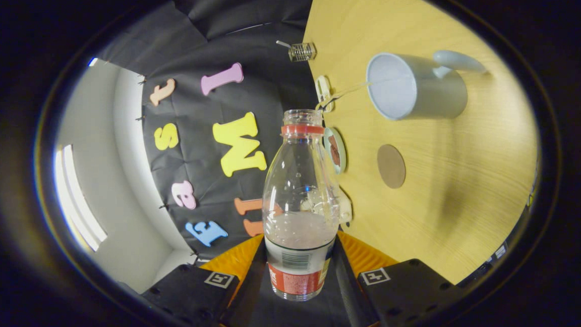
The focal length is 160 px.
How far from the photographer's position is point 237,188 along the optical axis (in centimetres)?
90.3

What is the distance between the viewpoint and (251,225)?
92.5 cm

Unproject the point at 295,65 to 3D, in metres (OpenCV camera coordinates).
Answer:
(0.024, -0.678, 0.807)

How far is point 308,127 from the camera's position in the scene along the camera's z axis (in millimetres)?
103

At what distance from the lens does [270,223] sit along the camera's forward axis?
4.07 inches

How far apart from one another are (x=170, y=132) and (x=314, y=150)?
3.674ft

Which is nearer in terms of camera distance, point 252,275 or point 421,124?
point 252,275

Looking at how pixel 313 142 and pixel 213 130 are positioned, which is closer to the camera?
pixel 313 142

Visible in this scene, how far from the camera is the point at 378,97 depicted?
150 millimetres

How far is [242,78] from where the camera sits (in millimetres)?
791

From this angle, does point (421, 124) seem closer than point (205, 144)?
Yes

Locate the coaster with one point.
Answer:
[391,166]

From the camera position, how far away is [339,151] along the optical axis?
54.8cm

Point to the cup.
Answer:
[416, 89]

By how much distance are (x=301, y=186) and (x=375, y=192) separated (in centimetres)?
35.8

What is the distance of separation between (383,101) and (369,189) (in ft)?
1.10

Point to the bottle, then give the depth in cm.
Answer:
(300,208), 9.7 cm

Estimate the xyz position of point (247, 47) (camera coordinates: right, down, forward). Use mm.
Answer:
(-291, -872, 759)

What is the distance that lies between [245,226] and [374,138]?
0.93m

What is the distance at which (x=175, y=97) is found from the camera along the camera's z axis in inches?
31.19
